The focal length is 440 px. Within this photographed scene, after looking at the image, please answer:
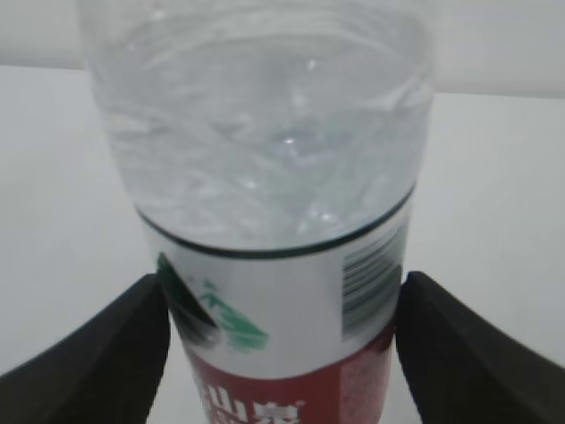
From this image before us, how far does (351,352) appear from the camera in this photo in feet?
0.325

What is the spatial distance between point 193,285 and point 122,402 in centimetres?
2.6

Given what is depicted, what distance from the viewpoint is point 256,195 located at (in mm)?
291

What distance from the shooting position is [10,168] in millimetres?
339

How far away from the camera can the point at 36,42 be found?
1.678ft

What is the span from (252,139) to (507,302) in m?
0.212

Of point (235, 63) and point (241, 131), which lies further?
point (235, 63)

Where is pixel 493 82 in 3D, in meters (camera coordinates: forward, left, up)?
(0.395, -0.191, 0.117)

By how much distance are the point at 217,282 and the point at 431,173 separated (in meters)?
0.243

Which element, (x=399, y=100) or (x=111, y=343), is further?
(x=399, y=100)

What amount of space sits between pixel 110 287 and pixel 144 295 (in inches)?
6.01

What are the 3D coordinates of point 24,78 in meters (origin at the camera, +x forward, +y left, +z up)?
(0.482, 0.283, 0.147)

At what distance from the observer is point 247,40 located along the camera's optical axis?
43.6 centimetres

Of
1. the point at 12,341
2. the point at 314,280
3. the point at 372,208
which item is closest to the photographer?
the point at 314,280

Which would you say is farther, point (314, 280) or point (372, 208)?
point (372, 208)

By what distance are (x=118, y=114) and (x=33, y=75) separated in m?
0.168

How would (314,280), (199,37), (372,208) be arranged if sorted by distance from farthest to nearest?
(199,37)
(372,208)
(314,280)

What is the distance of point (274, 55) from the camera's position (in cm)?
43.7

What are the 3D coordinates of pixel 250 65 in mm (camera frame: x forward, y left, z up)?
(451, 33, 152)

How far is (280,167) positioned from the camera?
0.313 meters

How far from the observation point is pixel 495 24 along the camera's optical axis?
36.4 centimetres

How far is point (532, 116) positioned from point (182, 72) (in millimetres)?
335

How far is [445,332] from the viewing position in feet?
0.290
